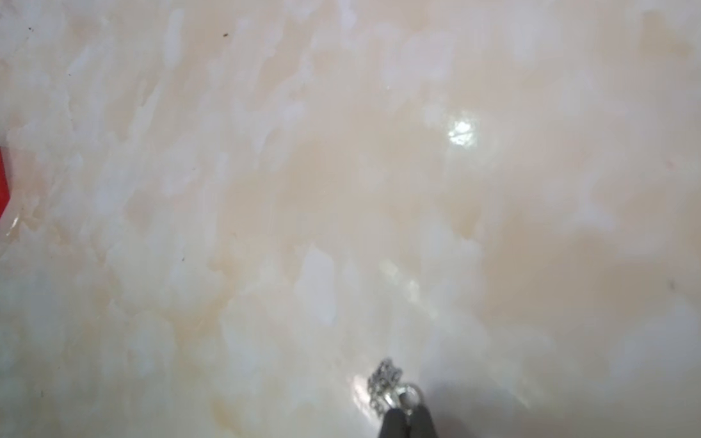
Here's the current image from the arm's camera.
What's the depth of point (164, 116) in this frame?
18.4 cm
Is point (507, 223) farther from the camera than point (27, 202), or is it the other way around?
point (27, 202)
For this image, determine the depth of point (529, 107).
9.0 cm
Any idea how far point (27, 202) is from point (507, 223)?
26.5 cm
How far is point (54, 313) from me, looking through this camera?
22.0 cm
